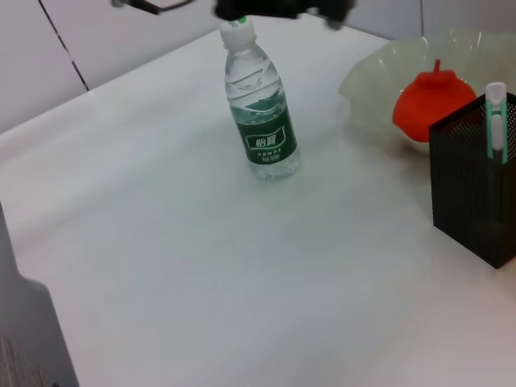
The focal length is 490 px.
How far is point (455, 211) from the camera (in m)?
0.406
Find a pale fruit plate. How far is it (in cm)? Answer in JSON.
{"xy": [480, 58], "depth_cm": 57.5}
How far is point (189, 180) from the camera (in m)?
0.599
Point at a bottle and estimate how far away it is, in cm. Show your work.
Position in the image: (255, 92)
Edge pixels: (233, 20), (281, 179)
Size in the image = sqrt((281 - 233)**2 + (179 - 20)**2) = 166 px
True size ~ 17.7 cm
Distance from the camera = focal length * true size / size in the image = 490 * 17.7 / 166 = 52.2 cm
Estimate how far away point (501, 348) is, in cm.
34.9
